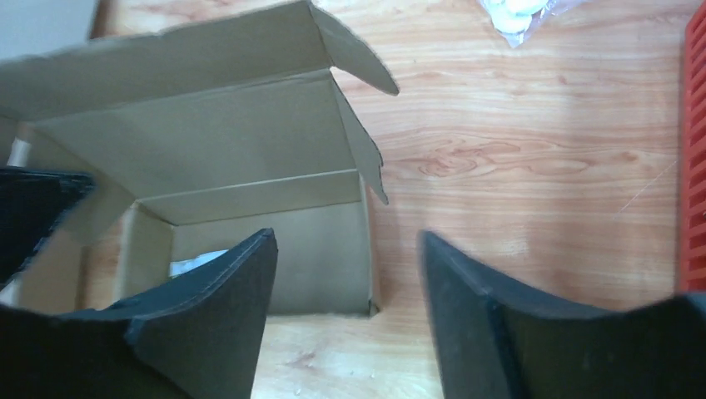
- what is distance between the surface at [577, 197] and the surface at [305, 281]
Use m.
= 0.22
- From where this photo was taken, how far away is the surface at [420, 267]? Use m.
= 0.27
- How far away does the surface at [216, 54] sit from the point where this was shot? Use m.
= 0.16
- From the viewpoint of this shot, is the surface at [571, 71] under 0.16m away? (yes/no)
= no
